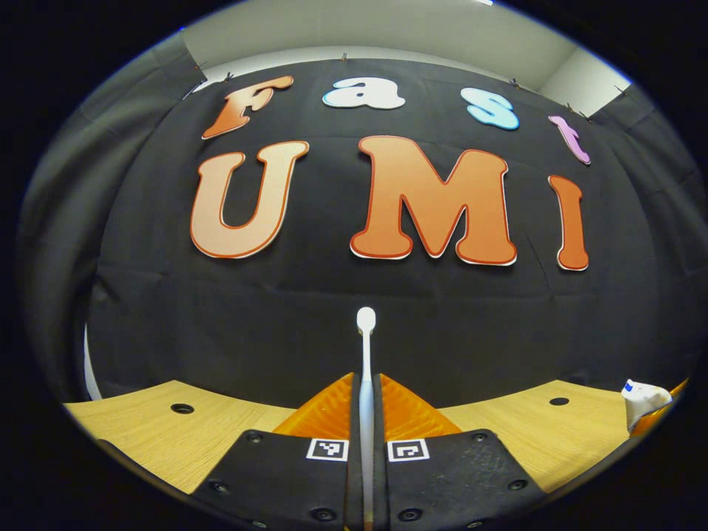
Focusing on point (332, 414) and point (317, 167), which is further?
point (317, 167)

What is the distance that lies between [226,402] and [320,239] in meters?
0.523

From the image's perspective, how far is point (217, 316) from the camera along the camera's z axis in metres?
0.471

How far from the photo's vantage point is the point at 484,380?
1.525 ft

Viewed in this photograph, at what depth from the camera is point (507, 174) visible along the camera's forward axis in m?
0.524

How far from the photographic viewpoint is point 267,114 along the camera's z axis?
1.749ft

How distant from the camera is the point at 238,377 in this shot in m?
0.457

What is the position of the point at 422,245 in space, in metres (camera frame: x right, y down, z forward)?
(0.149, -0.048, 0.492)

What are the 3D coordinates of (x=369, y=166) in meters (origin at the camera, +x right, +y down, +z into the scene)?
(0.033, -0.266, 0.511)

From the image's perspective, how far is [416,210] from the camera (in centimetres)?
49.3

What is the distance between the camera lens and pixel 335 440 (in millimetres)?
60

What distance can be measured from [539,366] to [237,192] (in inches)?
37.99

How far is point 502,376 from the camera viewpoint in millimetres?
457

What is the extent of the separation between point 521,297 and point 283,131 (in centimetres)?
80.4

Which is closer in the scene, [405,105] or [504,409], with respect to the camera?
[504,409]

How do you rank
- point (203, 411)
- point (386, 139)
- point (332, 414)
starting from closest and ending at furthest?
1. point (332, 414)
2. point (203, 411)
3. point (386, 139)

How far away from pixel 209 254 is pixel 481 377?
0.752 metres

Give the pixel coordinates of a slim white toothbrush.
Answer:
(366, 346)
